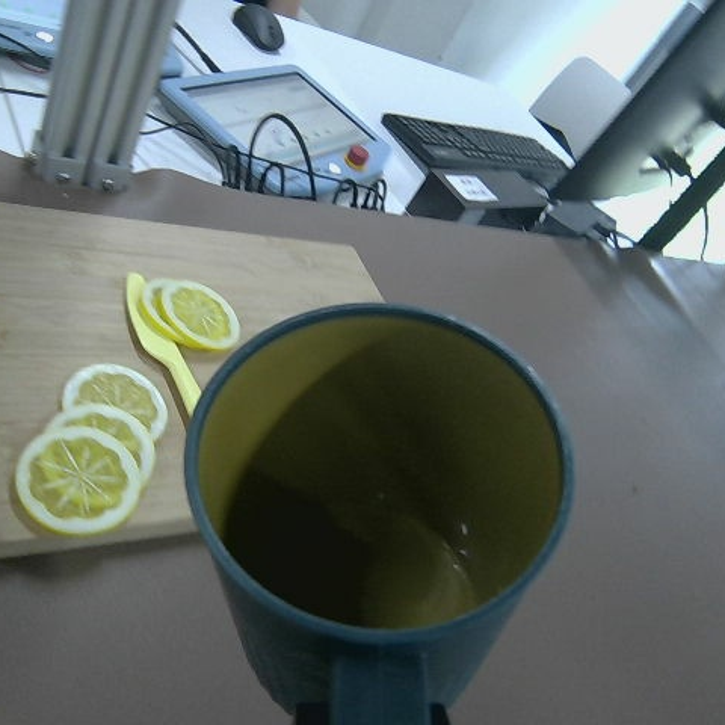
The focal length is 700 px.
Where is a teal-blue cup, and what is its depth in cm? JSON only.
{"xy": [378, 456], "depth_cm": 19.1}
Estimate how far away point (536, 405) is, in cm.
14.9
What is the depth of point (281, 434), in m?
0.18
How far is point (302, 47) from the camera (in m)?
1.21
